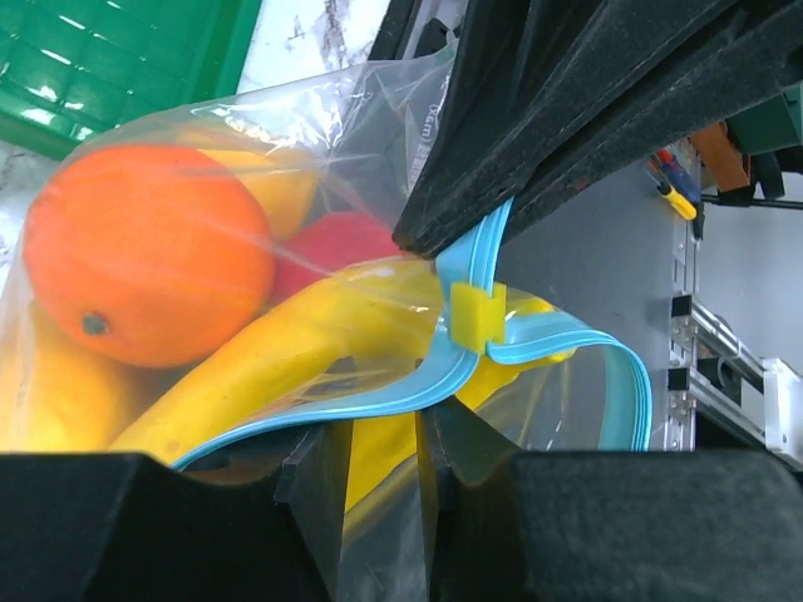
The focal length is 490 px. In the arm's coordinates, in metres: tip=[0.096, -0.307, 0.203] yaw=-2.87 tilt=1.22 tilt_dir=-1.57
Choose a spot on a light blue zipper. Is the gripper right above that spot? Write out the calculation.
Light blue zipper: pixel (533, 337)
Where the gripper would land: (383, 369)
Offset right in the image: about 0.004 m
Offset up in the image: about 0.002 m
Image right, in the arm's axes = (cos(yaw), sin(yaw)) = (cos(-2.87), sin(-2.87)) = (-0.963, -0.268)
Image up, in the arm's axes = (-sin(yaw), cos(yaw)) = (0.268, -0.963)
Move = offset right * image right + offset up * image up = 0.004 * (-0.963, -0.268) + 0.002 * (0.268, -0.963) = (-0.003, -0.003) m
Target = tip + move = (0.096, -0.307) + (-0.003, -0.003) = (0.093, -0.310) m
Distance to move = sqrt((-0.003)^2 + (-0.003)^2) = 0.004 m
Lined up (within 0.02 m)? 0.004 < 0.02, so yes
